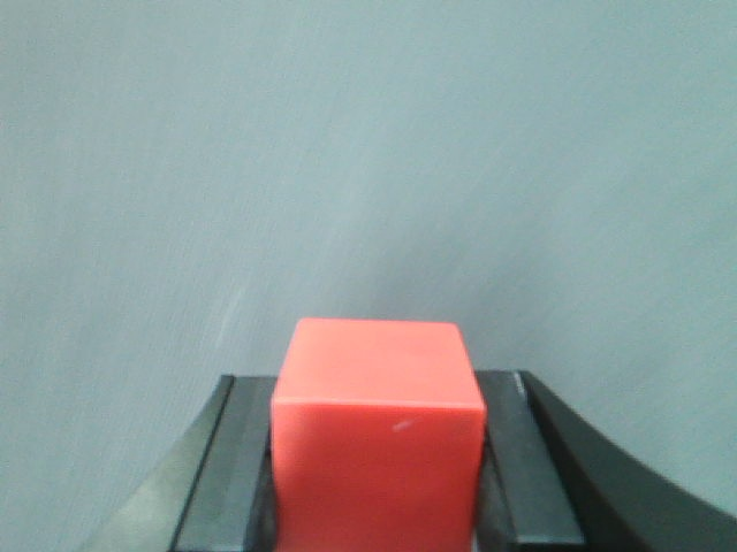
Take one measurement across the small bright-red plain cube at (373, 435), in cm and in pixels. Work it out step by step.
Real size ≈ 3.3 cm
Edges: (272, 435), (483, 435)
Size in pixels = 483 − 272 = 211 px
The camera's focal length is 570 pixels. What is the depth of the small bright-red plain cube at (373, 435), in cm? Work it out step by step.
Distance = focal length × real size ÷ size in pixels = 570 × 3.3 ÷ 211 = 8.9 cm
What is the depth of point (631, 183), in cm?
26.6
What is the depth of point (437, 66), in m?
0.301
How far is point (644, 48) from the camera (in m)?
0.296
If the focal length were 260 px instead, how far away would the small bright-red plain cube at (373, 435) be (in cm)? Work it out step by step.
Distance = focal length × real size ÷ size in pixels = 260 × 3.3 ÷ 211 = 4.1 cm
